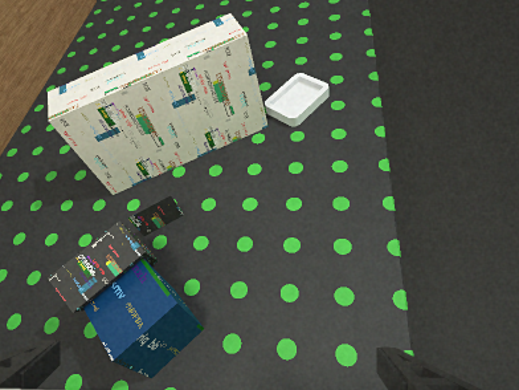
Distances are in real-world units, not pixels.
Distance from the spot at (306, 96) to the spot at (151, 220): 30 centimetres
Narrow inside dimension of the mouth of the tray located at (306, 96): 5 centimetres
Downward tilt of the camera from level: 55°
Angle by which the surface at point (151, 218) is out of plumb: 0°
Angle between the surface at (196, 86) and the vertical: 0°
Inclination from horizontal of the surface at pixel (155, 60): 0°
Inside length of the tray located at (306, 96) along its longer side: 7 centimetres
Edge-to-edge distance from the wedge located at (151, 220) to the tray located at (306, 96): 20 centimetres
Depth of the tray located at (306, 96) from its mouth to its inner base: 1 centimetre
